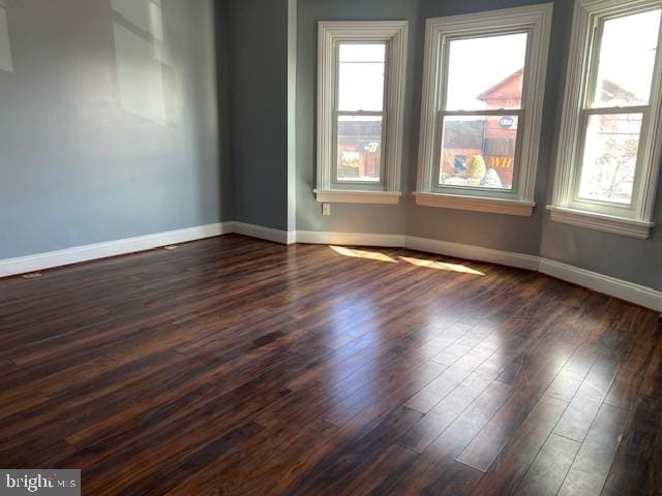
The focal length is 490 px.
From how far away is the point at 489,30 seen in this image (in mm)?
4410

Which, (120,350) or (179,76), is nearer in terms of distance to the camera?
(120,350)

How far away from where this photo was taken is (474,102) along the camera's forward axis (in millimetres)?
4617

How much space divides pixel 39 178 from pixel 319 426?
3376 millimetres

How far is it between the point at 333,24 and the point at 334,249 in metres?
2.27

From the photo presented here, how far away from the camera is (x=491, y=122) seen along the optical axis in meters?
4.56

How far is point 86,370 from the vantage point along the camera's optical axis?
2.49m

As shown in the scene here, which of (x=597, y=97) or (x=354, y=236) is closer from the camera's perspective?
(x=597, y=97)

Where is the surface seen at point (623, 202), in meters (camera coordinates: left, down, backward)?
(-2.27, -0.36, -3.79)

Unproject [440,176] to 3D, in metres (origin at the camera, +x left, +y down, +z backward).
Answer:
(-1.11, -0.73, -4.93)

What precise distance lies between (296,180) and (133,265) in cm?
188

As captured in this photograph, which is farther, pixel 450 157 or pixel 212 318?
pixel 450 157

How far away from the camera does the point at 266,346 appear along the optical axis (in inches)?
110

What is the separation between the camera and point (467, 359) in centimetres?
269

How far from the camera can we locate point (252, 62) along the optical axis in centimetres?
523

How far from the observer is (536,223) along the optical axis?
4410mm

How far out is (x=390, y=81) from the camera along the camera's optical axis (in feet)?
16.0

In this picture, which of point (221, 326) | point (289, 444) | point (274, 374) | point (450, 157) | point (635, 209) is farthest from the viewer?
point (450, 157)

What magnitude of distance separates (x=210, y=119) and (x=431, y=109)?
2413 mm

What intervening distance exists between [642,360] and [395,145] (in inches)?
119

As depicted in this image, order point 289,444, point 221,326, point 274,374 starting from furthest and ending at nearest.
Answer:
1. point 221,326
2. point 274,374
3. point 289,444

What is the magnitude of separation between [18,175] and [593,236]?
15.3 feet

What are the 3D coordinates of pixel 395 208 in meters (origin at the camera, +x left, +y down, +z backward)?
(-0.69, -0.42, -5.16)
